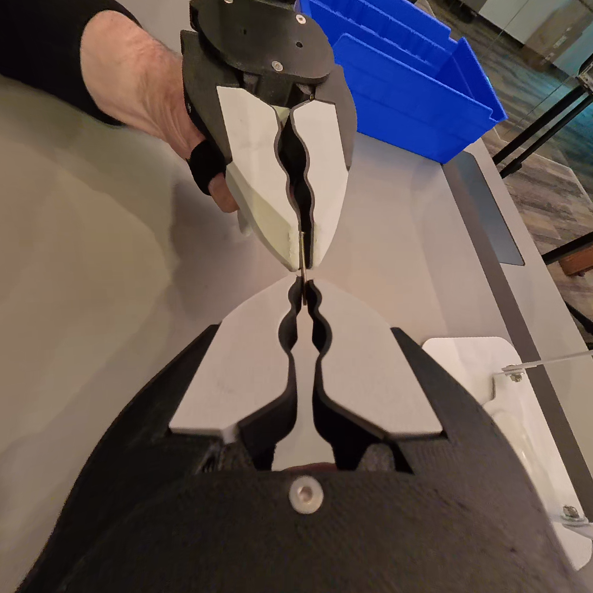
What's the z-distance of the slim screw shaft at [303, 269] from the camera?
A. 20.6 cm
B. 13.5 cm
B.
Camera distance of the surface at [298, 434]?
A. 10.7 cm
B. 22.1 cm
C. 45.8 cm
B.
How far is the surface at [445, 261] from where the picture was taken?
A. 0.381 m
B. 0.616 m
A.
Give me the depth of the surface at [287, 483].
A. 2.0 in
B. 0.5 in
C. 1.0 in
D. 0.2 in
A.
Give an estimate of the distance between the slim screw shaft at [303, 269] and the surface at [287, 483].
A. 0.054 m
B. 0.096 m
B.
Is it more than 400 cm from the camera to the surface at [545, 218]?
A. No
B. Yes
A.
